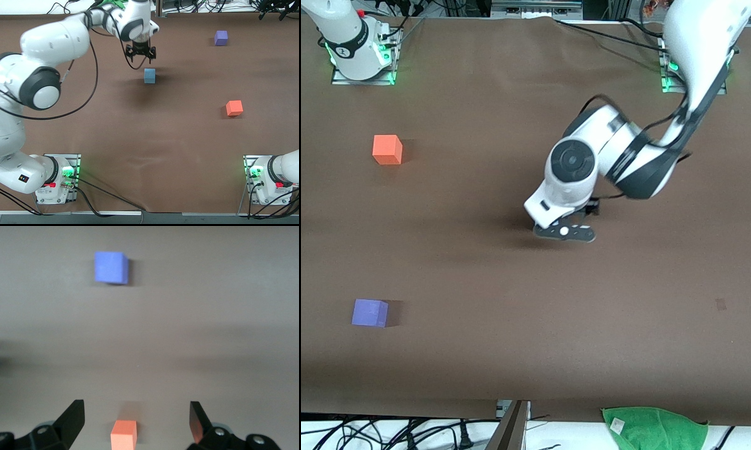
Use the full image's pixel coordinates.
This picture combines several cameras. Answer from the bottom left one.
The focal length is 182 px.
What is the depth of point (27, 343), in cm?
50.5
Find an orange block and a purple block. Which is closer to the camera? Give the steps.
Orange block: at (123, 433), depth ~ 49.3 cm
Purple block: at (110, 267), depth ~ 38.2 cm
Depths: 38.2 < 49.3
Closer to the camera: purple block
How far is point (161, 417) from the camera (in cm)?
52.9
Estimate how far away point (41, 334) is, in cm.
49.6
